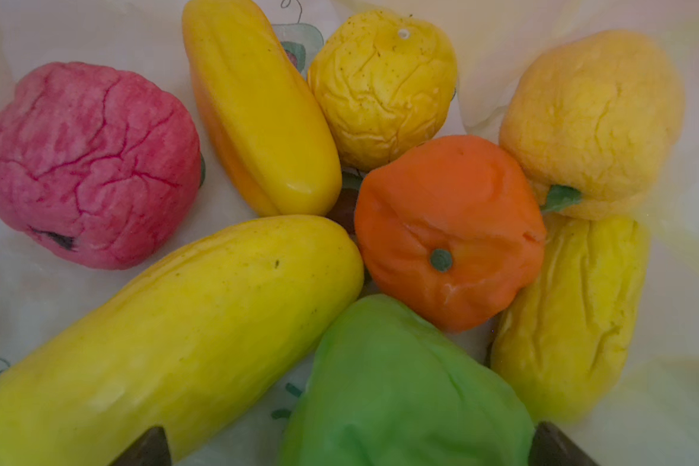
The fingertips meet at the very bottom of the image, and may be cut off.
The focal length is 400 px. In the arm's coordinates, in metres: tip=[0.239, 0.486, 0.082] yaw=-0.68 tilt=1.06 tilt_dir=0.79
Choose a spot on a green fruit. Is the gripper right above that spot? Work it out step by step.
Green fruit: at (404, 447)
Spot straight below the gripper: (339, 448)
Gap right in the picture ≈ 0.016 m
Gap up in the picture ≈ 0.000 m
Picture right, in the arm's axes = (cos(yaw), sin(yaw)) = (cos(-0.68), sin(-0.68)) = (0.778, -0.629)
Picture up, in the arm's axes = (-sin(yaw), cos(yaw)) = (0.629, 0.778)
Move = gap right * picture right + gap up * picture up = 0.016 * (0.778, -0.629) + 0.000 * (0.629, 0.778) = (0.012, -0.010) m
Goal = tip + move = (0.239, 0.486) + (0.012, -0.010) = (0.251, 0.476) m
Distance to move = sqrt(0.012^2 + (-0.010)^2) = 0.016 m
Lined up (within 0.02 m)? 0.016 < 0.02, so yes
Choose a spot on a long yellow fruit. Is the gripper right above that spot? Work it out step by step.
Long yellow fruit: at (169, 355)
Spot straight below the gripper: (339, 448)
Gap right in the picture ≈ -0.047 m
Gap up in the picture ≈ 0.021 m
Picture right, in the arm's axes = (cos(yaw), sin(yaw)) = (cos(-0.68), sin(-0.68)) = (0.778, -0.629)
Picture up, in the arm's axes = (-sin(yaw), cos(yaw)) = (0.629, 0.778)
Move = gap right * picture right + gap up * picture up = -0.047 * (0.778, -0.629) + 0.021 * (0.629, 0.778) = (-0.023, 0.046) m
Goal = tip + move = (0.239, 0.486) + (-0.023, 0.046) = (0.216, 0.532) m
Distance to move = sqrt((-0.023)^2 + 0.046^2) = 0.051 m
Lined up (within 0.02 m)? 0.051 >= 0.02, so no
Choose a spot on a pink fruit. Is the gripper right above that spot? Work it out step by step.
Pink fruit: at (92, 162)
Spot straight below the gripper: (339, 448)
Gap right in the picture ≈ -0.080 m
Gap up in the picture ≈ 0.074 m
Picture right, in the arm's axes = (cos(yaw), sin(yaw)) = (cos(-0.68), sin(-0.68)) = (0.778, -0.629)
Picture up, in the arm's axes = (-sin(yaw), cos(yaw)) = (0.629, 0.778)
Move = gap right * picture right + gap up * picture up = -0.080 * (0.778, -0.629) + 0.074 * (0.629, 0.778) = (-0.016, 0.108) m
Goal = tip + move = (0.239, 0.486) + (-0.016, 0.108) = (0.223, 0.594) m
Distance to move = sqrt((-0.016)^2 + 0.108^2) = 0.109 m
Lined up (within 0.02 m)? 0.109 >= 0.02, so no
